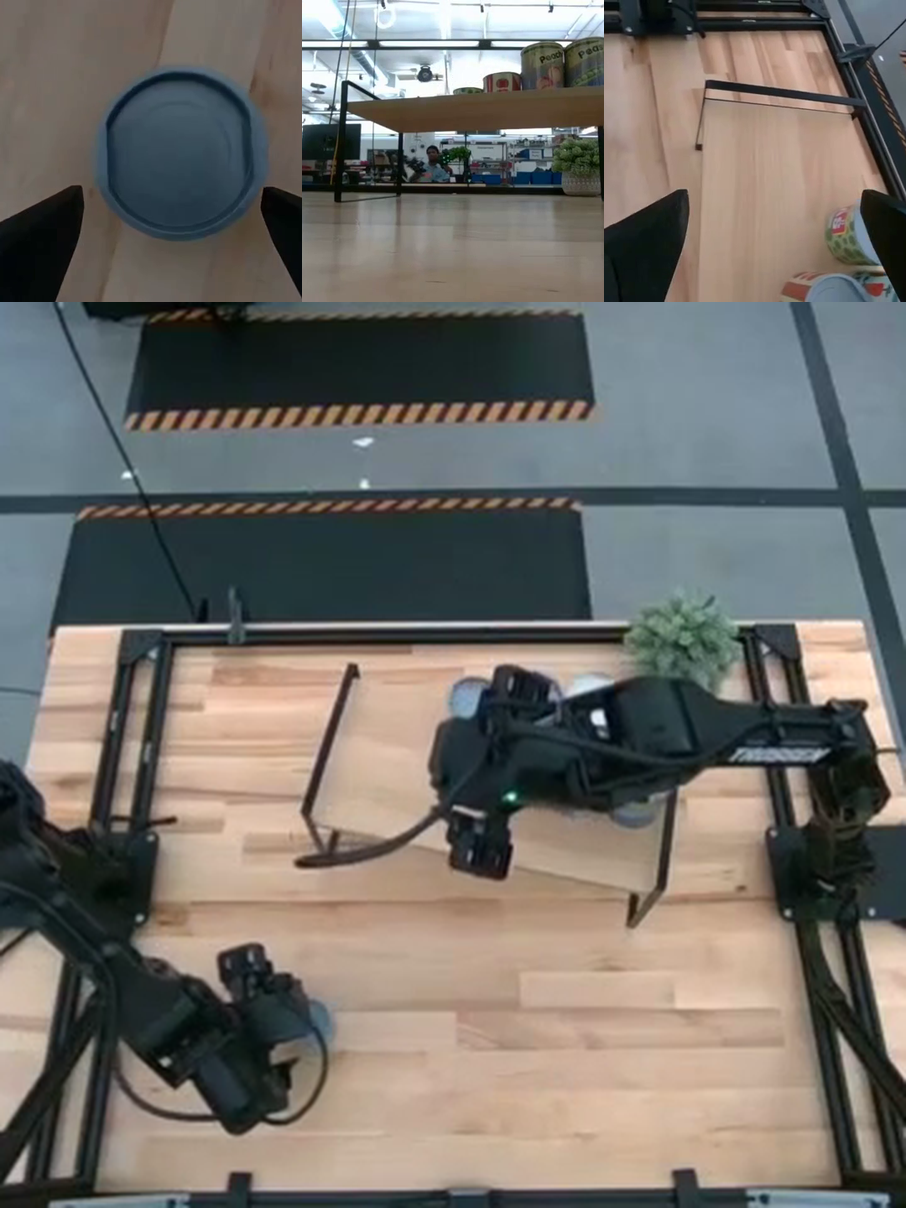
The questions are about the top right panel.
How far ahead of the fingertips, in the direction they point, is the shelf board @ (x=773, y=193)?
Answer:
The axial distance from the jaws to the shelf board @ (x=773, y=193) is 17.0 cm.
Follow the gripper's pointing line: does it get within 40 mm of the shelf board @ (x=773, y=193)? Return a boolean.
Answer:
false
